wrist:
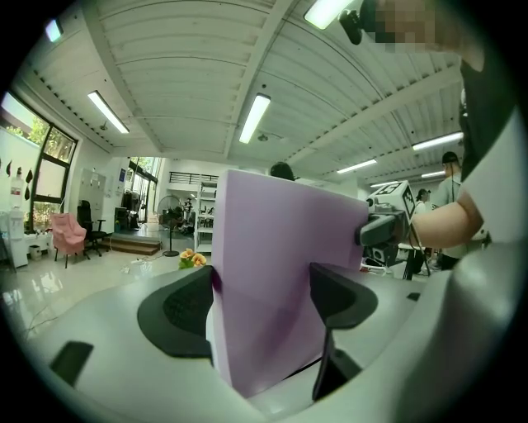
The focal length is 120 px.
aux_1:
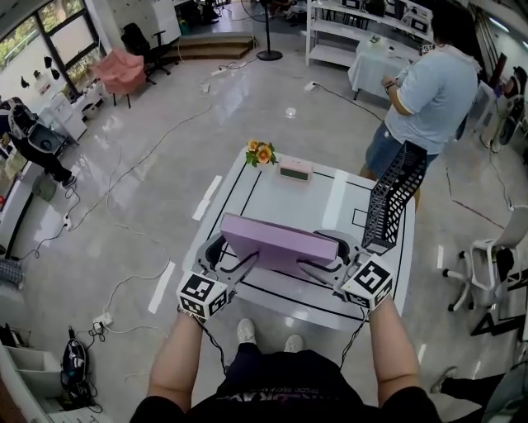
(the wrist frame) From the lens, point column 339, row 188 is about four hundred seventy-eight centimetres away.
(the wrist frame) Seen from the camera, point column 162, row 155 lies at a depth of two hundred ninety-three centimetres.
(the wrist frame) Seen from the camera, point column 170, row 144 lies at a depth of two hundred seventy-nine centimetres.
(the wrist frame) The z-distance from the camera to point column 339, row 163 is three hundred fifty-six centimetres.
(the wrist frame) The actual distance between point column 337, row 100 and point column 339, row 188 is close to four hundred eight centimetres.
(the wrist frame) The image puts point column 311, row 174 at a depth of four hundred fifty-two centimetres.
